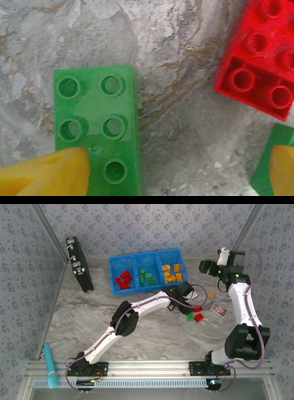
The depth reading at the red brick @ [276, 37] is 10.6 cm.
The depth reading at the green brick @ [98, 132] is 9.2 cm.
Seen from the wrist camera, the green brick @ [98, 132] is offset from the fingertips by 2.8 cm left.
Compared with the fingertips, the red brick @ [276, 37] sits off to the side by 4.1 cm right.
